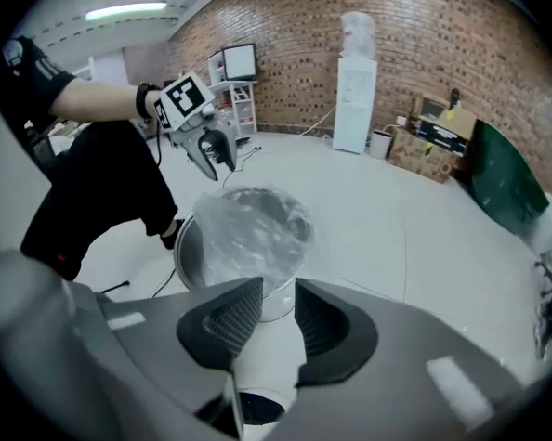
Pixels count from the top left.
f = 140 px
point (305,107) or point (316,84) farther away - point (305,107)
viewer distance to point (276,133) - 177.8 cm
depth of point (403,214) - 58.8 cm
point (334,100) z distance from camera - 117.3 cm
distance between point (365,188) and point (334,100) - 121.2 cm
